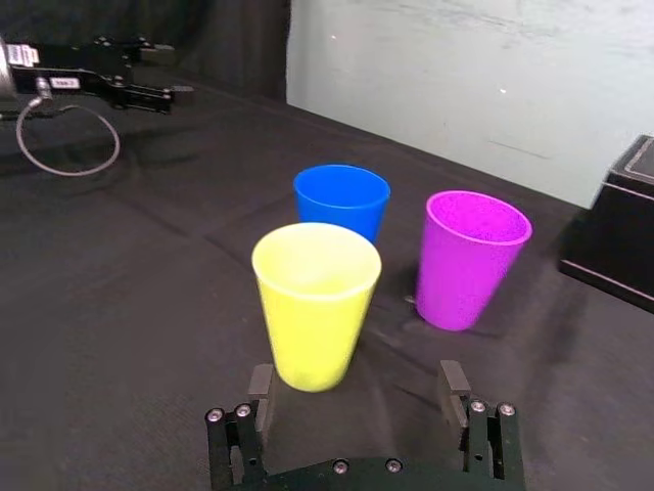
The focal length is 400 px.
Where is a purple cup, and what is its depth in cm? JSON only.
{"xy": [453, 275], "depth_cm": 24.8}
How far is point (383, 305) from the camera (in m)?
0.30
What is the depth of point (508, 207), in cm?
26.6
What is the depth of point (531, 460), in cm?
20.9
